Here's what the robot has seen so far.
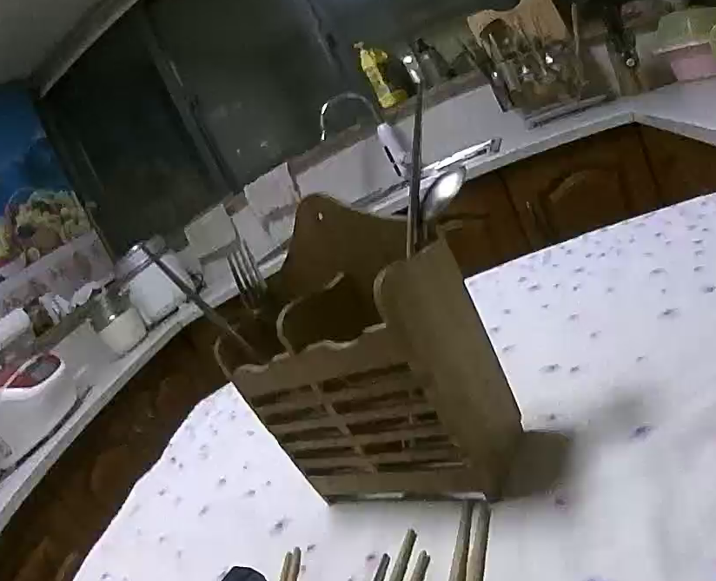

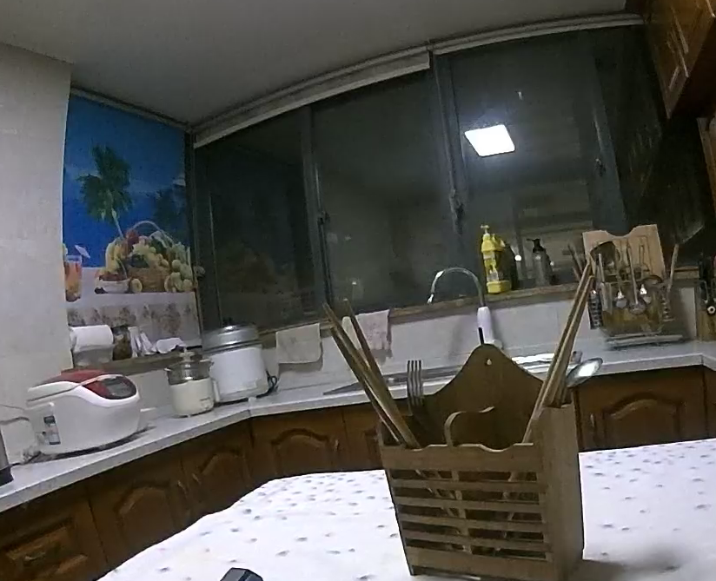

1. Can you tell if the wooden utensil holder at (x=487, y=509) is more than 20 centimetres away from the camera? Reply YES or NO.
YES.
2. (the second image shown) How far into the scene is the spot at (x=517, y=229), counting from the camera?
210.5 centimetres.
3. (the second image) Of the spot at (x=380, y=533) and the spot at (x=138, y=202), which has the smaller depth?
The spot at (x=380, y=533).
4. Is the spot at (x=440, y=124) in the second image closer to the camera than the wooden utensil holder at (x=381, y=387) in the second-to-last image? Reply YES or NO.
NO.
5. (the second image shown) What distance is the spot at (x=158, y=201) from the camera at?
250.0 centimetres.
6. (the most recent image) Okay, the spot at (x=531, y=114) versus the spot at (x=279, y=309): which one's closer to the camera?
The spot at (x=531, y=114).
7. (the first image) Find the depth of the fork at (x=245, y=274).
36.0 centimetres.
